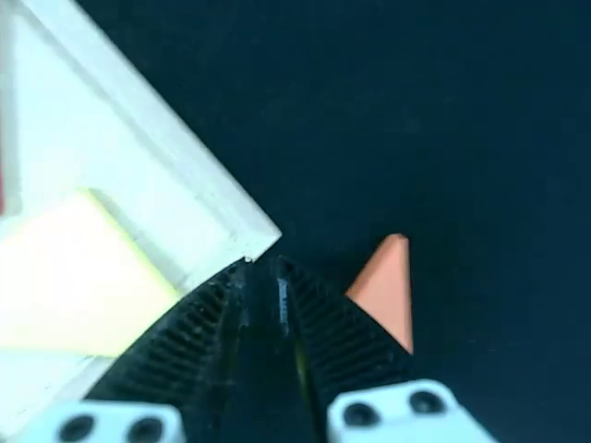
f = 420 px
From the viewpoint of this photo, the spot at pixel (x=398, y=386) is 0.082 meters away.
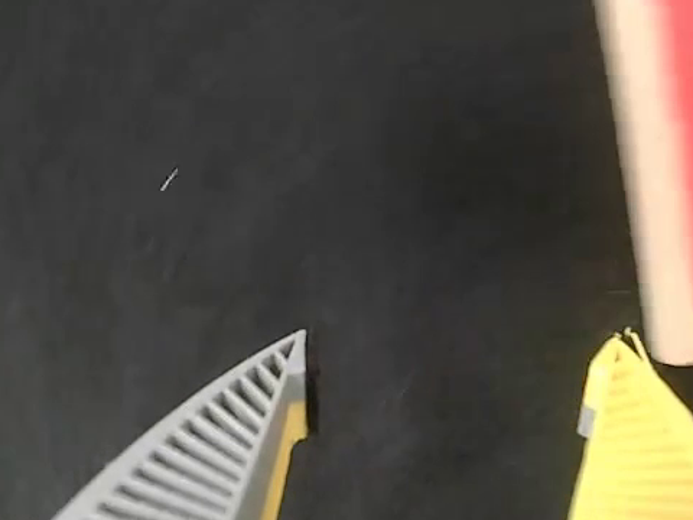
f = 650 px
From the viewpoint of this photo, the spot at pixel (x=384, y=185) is 0.169 meters away.
